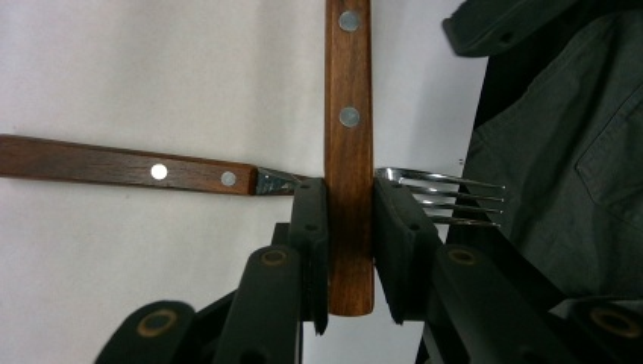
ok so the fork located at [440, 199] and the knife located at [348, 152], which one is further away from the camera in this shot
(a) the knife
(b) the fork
(b) the fork
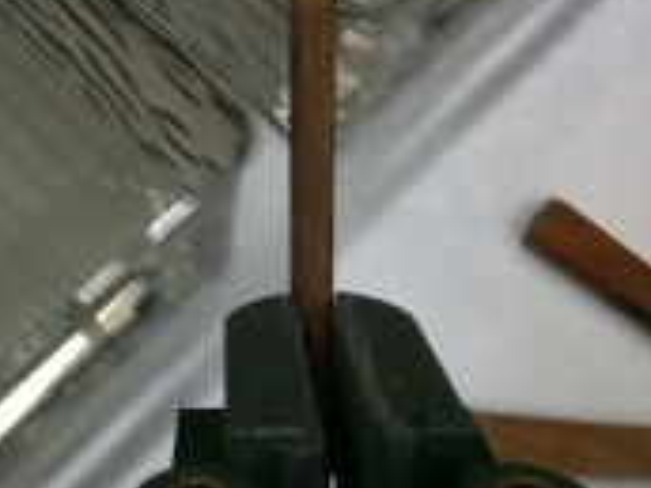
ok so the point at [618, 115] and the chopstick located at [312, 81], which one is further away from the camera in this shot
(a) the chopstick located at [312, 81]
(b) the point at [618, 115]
(b) the point at [618, 115]
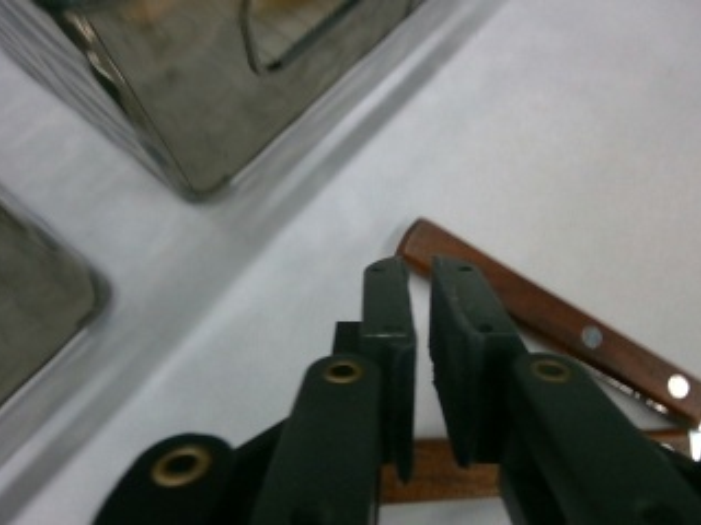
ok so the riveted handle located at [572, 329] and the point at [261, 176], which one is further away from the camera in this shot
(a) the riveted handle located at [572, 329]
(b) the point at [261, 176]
(b) the point at [261, 176]
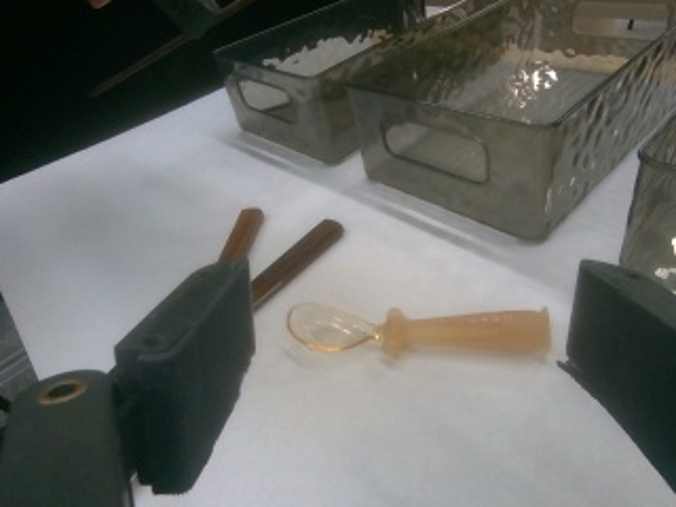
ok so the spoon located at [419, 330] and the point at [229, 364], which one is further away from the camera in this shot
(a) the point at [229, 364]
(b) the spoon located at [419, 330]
(b) the spoon located at [419, 330]
